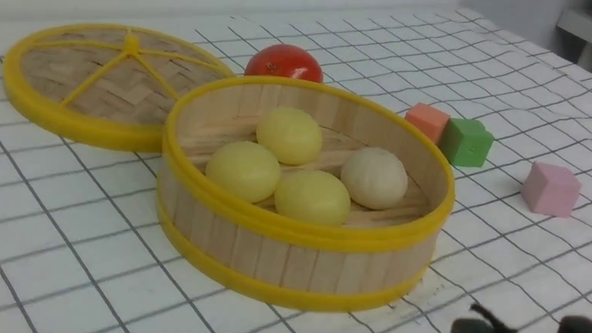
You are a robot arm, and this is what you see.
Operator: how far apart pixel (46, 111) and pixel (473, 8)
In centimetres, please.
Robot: ~86.3 cm
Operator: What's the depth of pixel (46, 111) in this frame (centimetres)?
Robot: ~56.0 cm
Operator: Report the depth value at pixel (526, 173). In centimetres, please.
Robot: ~71.8 cm
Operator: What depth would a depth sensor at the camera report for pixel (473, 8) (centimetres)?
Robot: ~121.9 cm
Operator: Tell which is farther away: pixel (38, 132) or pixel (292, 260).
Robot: Pixel (38, 132)
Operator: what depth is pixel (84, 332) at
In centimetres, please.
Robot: ~40.0 cm
